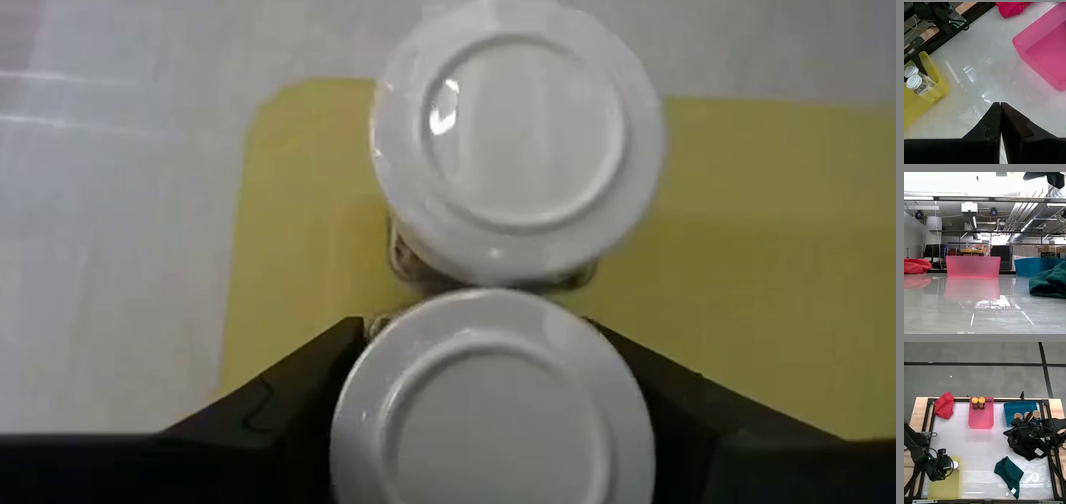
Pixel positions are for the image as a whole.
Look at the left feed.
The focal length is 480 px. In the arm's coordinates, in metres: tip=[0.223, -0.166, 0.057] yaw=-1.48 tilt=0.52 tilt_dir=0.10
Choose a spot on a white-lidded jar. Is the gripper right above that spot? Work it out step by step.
White-lidded jar: pixel (490, 423)
Going straight down, the gripper lands at: (469, 342)
Offset right in the picture ≈ -0.001 m
Offset up in the picture ≈ -0.011 m
Picture right, in the arm's axes = (cos(yaw), sin(yaw)) = (cos(-1.48), sin(-1.48)) = (0.091, -0.996)
Picture up, in the arm's axes = (-sin(yaw), cos(yaw)) = (0.996, 0.091)
Move = offset right × picture right + offset up × picture up = -0.001 × (0.091, -0.996) + (-0.011) × (0.996, 0.091) = (-0.011, 0.000) m
Target = tip + move = (0.223, -0.166) + (-0.011, 0.000) = (0.212, -0.166) m
Length of the move = √((-0.011)² + 0.000²) = 0.011 m
Lined up (within 0.02 m)? 0.011 < 0.02, so yes
